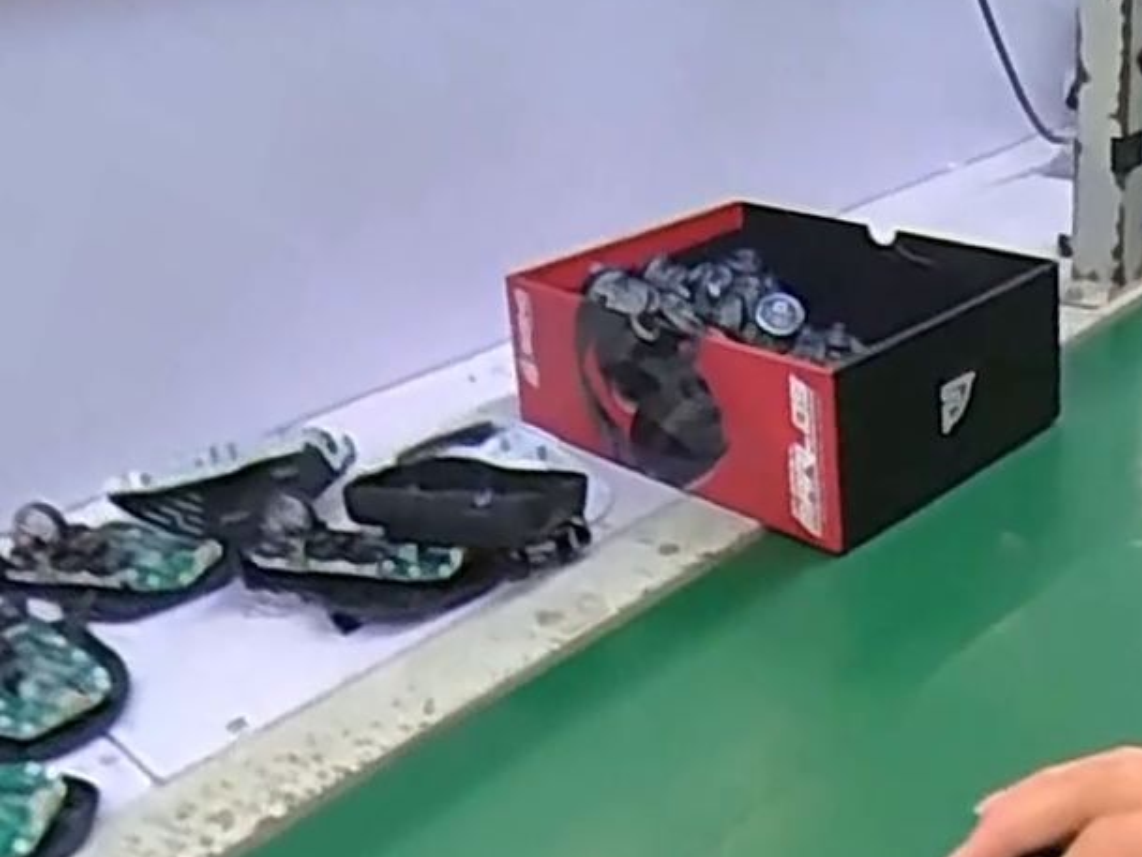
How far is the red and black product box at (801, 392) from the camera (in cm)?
74.2
